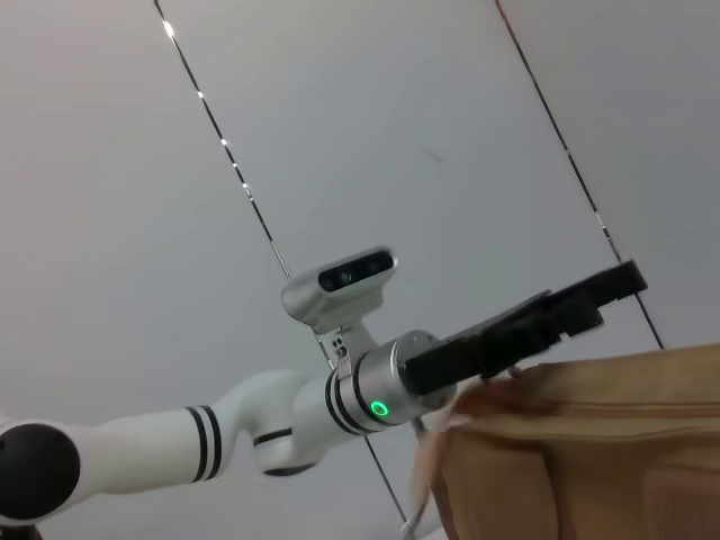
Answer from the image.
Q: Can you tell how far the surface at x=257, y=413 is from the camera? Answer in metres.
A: Depth: 0.474 metres.
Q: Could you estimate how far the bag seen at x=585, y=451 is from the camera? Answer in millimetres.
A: Around 334 millimetres.
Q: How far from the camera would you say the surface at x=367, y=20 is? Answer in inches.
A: Around 34.5 inches.
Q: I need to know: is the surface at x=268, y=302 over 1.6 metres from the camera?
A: No.
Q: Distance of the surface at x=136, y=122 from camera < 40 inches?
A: Yes.
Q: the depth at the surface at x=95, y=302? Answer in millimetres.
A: 818 millimetres.
